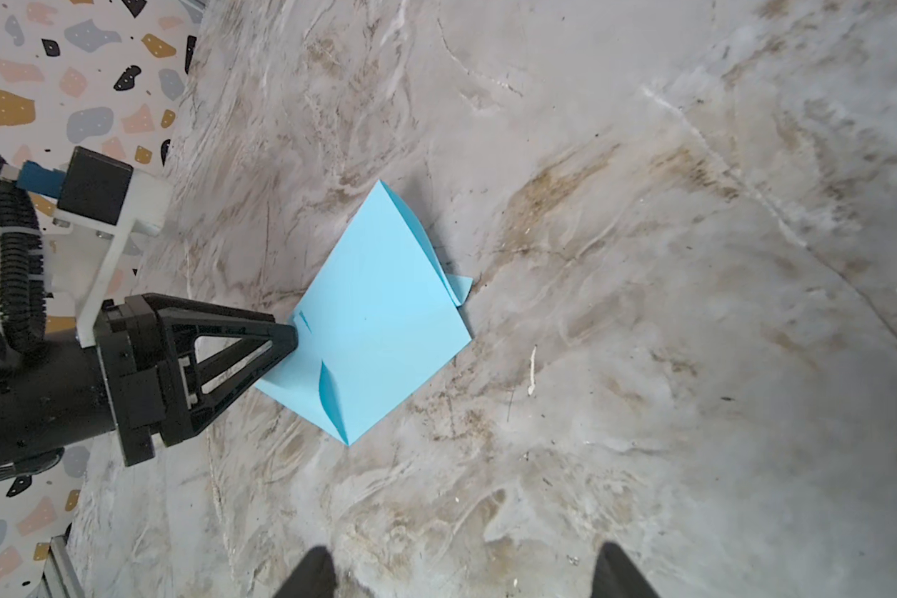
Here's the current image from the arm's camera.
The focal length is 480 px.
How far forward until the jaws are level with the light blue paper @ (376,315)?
17.4 cm

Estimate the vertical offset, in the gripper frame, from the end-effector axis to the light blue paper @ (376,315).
down by 4.3 cm

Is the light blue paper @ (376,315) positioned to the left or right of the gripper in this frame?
left

